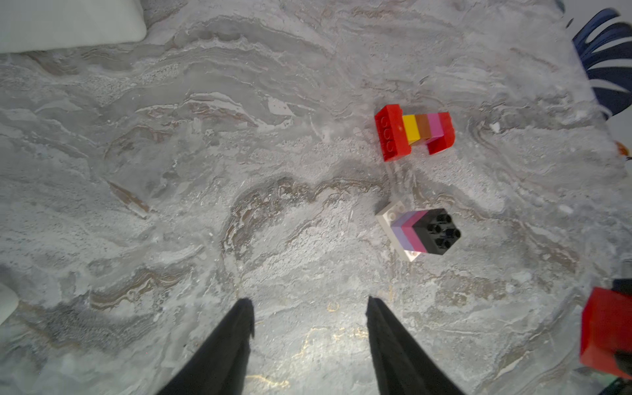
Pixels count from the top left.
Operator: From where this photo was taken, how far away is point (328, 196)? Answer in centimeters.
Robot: 27.6 cm
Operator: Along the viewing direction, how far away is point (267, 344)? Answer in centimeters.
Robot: 23.3 cm
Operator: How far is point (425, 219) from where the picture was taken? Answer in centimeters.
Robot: 22.9 cm
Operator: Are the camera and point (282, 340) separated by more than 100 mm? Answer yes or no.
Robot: yes
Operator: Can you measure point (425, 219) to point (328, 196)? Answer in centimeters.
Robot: 11.0 cm
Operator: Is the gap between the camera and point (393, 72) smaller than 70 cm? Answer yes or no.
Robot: yes
